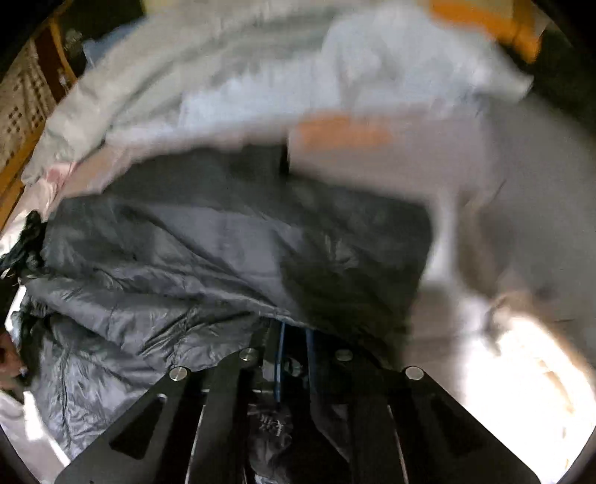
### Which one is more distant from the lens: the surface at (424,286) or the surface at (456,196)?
Of the surface at (424,286) and the surface at (456,196), the one sitting further away is the surface at (456,196).

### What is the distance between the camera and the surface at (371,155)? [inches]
The picture puts the surface at (371,155) at a depth of 9in.

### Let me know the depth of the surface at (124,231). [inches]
The distance from the camera to the surface at (124,231) is 7in.

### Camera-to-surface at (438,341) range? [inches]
The camera sees the surface at (438,341) at a depth of 5in.

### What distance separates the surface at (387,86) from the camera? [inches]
The distance between the lens and the surface at (387,86) is 11in.

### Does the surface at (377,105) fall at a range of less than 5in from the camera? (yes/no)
No

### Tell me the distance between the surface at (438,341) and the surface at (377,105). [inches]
The 3D distance between the surface at (438,341) and the surface at (377,105) comes to 12in.

